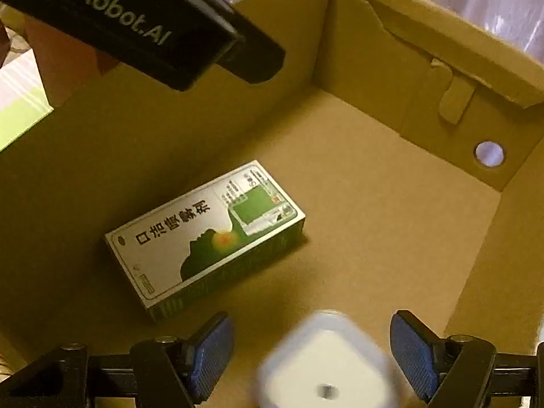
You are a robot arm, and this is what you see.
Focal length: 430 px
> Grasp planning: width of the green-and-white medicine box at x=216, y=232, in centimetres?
about 6.0 cm
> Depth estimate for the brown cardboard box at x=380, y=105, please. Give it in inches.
about 14.1 in
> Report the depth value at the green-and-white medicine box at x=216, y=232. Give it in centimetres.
about 24.3 cm
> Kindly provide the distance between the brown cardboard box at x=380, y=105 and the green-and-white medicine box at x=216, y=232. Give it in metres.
about 0.195 m
